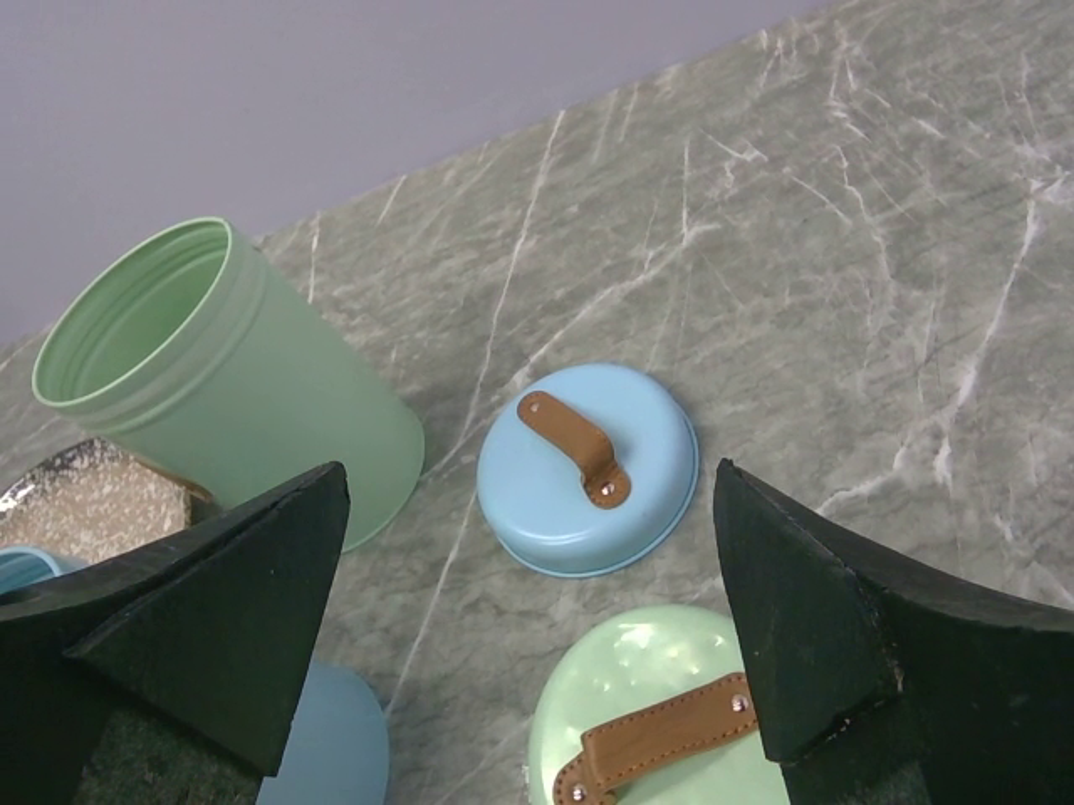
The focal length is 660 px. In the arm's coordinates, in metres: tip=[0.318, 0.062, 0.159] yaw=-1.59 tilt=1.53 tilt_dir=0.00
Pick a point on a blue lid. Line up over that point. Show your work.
Blue lid: at (542, 515)
Where the gripper would land: (681, 647)
Gap right in the image ≈ -0.055 m
Gap up in the image ≈ 0.064 m
Image right, in the arm's axes = (cos(yaw), sin(yaw)) = (cos(-1.59), sin(-1.59)) = (-0.019, -1.000)
Image up, in the arm's axes = (-sin(yaw), cos(yaw)) = (1.000, -0.019)
Move = gap right × image right + gap up × image up = -0.055 × (-0.019, -1.000) + 0.064 × (1.000, -0.019) = (0.065, 0.054) m
Goal = tip + move = (0.318, 0.062) + (0.065, 0.054) = (0.383, 0.116) m
Distance to move = √(0.065² + 0.054²) = 0.085 m
Lined up to begin with (within 0.02 m)? 0.085 ≥ 0.02, so no
